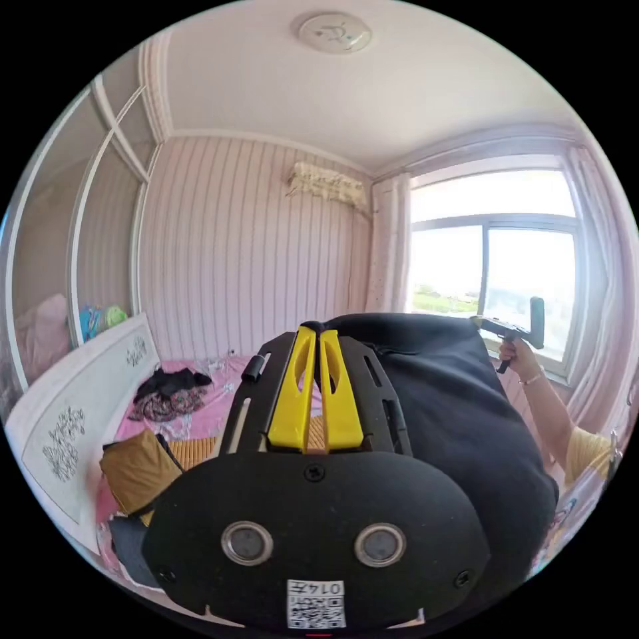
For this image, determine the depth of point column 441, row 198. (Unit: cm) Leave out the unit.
235.3

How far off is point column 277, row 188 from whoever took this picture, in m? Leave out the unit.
2.206

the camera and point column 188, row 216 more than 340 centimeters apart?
no

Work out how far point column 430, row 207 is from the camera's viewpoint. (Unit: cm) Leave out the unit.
258.6

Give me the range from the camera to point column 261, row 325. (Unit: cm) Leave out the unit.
255.6

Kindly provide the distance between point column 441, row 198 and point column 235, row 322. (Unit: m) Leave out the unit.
3.859

